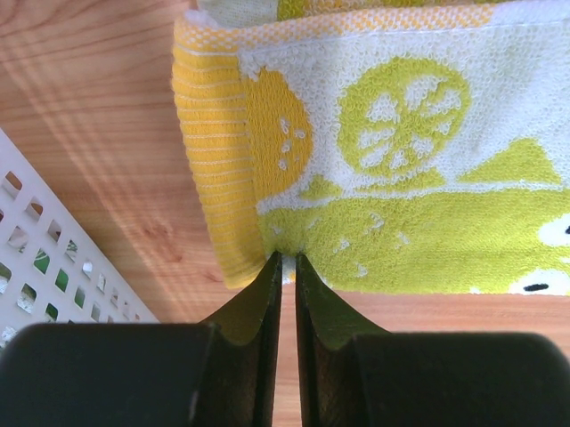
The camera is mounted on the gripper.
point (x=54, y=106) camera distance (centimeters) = 10.9
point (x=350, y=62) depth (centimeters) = 8.9
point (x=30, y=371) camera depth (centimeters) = 3.1
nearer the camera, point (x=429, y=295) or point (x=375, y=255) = point (x=375, y=255)
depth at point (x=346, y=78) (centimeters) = 9.2
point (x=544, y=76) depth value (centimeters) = 8.8
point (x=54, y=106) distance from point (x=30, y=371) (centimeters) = 10.5
